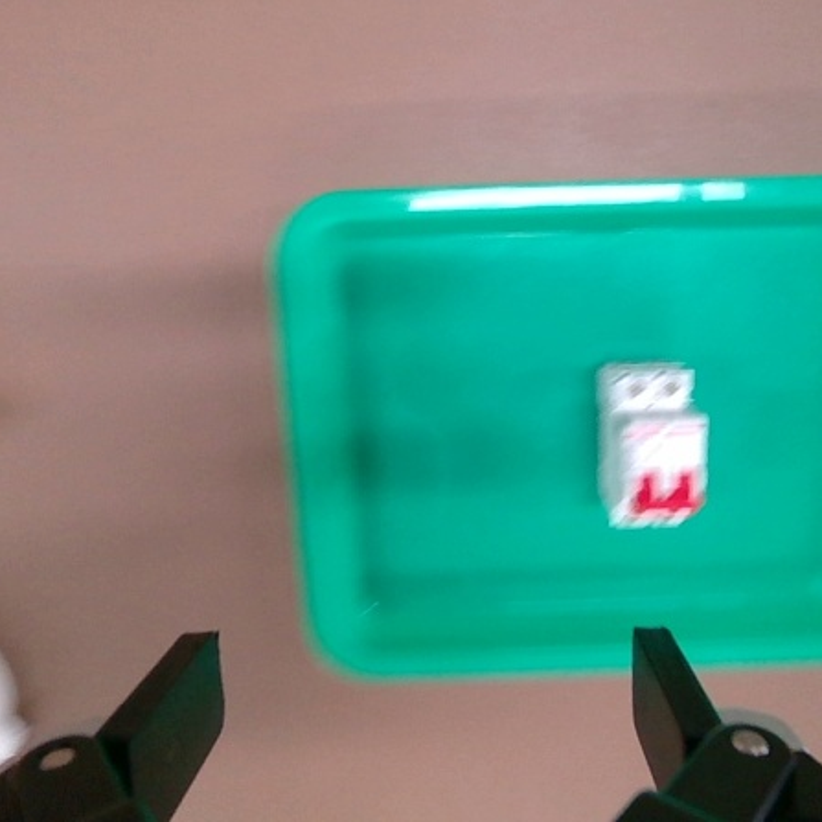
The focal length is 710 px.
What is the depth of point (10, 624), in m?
0.418
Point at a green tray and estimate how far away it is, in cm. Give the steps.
Location: (455, 317)
Edges: (609, 182), (623, 667)
Span in the image = sqrt((623 - 609)^2 + (667 - 182)^2) = 485 px
Physical span: about 26.1 cm
Distance = focal length * physical span / span in the image = 710 * 26.1 / 485 = 38.2 cm
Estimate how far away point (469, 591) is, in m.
0.416
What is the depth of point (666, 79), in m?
0.355
